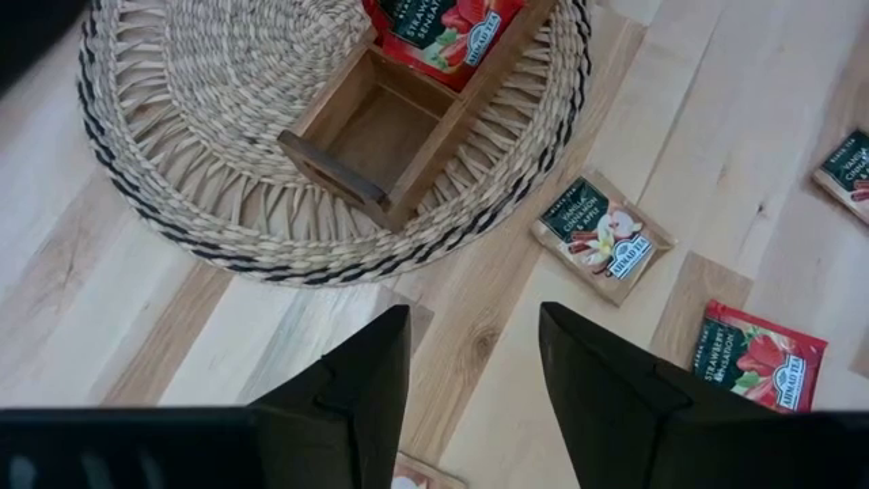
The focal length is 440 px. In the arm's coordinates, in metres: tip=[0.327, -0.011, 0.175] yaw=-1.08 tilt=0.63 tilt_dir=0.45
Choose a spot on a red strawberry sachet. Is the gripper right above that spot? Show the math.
Red strawberry sachet: at (755, 357)
Where the gripper would land: (445, 355)
Gap right in the picture ≈ 0.196 m
Gap up in the picture ≈ -0.003 m
Picture right, in the arm's axes = (cos(yaw), sin(yaw)) = (cos(-1.08), sin(-1.08)) = (0.471, -0.882)
Picture up, in the arm's axes = (-sin(yaw), cos(yaw)) = (0.882, 0.471)
Move = gap right × picture right + gap up × picture up = 0.196 × (0.471, -0.882) + (-0.003) × (0.882, 0.471) = (0.090, -0.174) m
Goal = tip + move = (0.327, -0.011) + (0.090, -0.174) = (0.417, -0.185) m
Length of the move = √(0.090² + (-0.174)²) = 0.196 m
Lined up (within 0.02 m)? 0.196 ≥ 0.02, so no
